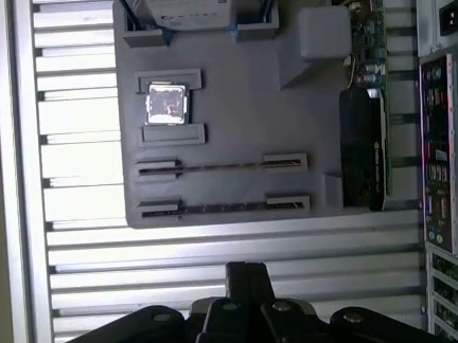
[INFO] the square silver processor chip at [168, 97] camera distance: 35.7 cm
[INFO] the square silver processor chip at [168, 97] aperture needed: 3.5 cm
